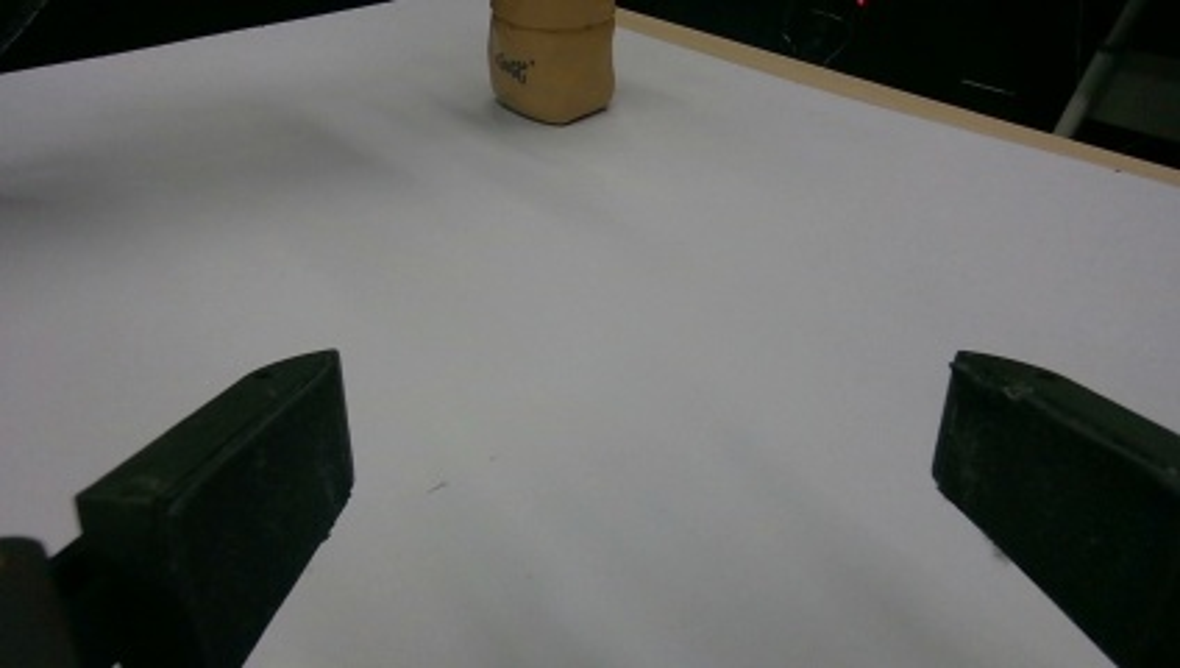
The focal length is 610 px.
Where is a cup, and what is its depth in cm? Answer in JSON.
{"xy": [552, 57], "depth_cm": 35.6}
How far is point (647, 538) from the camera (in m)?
0.174
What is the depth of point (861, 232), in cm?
29.0
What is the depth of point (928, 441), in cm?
19.8
